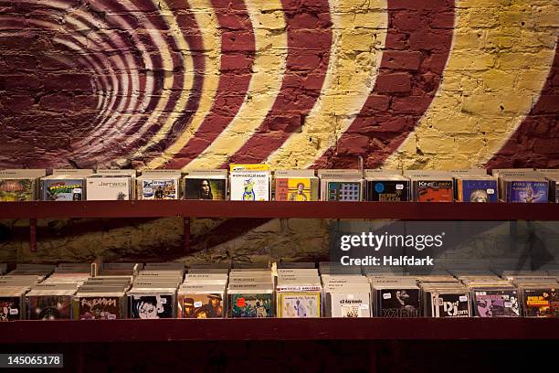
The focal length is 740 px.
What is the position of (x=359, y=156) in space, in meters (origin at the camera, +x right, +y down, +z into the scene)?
(0.42, -0.16, 3.86)

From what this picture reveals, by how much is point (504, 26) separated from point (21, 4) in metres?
2.48

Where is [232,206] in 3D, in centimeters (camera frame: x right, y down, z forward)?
(-22, 9, 340)

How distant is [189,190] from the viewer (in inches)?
136

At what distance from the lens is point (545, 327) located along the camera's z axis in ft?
11.0

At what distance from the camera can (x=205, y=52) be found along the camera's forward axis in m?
3.81

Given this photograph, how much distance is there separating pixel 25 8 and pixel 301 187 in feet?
5.58

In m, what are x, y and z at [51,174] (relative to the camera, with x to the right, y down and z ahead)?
(-1.17, -0.06, 3.79)

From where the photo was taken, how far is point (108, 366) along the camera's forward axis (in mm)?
3982

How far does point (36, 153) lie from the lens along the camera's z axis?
3.83 metres

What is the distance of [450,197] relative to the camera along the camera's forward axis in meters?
3.46

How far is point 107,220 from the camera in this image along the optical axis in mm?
3916

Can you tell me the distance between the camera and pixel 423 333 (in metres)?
3.34

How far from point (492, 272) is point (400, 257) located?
18.7 inches

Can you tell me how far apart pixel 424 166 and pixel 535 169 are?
0.56 metres

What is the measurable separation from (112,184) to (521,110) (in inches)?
83.3

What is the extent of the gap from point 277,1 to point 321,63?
391mm

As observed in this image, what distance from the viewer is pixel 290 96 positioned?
12.6ft
